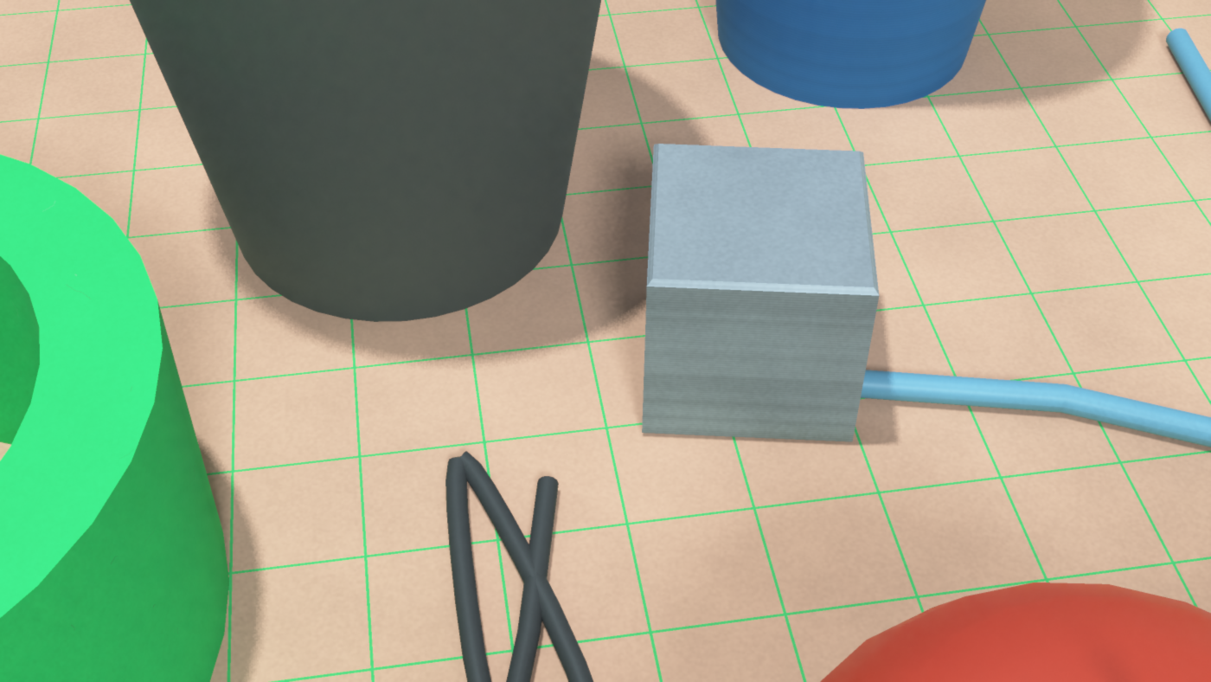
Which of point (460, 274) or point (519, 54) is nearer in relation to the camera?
point (519, 54)

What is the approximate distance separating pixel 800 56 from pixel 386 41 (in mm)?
111

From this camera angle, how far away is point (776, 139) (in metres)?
0.294

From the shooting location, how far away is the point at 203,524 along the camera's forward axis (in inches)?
7.99

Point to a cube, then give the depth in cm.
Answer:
(758, 292), 21.6 cm

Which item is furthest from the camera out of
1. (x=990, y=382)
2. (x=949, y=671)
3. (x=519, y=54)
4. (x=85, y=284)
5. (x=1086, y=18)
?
(x=1086, y=18)

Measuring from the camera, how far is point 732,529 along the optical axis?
0.226 m

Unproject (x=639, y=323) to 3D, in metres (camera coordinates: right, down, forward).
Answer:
(0.006, -0.003, 0.257)

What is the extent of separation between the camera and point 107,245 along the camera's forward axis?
198mm

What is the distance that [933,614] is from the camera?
0.496 ft

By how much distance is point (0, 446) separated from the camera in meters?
0.237

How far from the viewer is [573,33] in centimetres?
23.0

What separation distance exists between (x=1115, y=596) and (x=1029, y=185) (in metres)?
0.151

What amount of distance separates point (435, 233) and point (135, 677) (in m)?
0.087

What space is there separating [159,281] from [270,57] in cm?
6.9

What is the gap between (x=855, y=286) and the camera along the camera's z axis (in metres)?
0.215

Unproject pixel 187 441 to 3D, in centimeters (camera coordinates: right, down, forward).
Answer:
(-5.4, 1.3, 19.6)

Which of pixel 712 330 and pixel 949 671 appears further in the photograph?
pixel 712 330
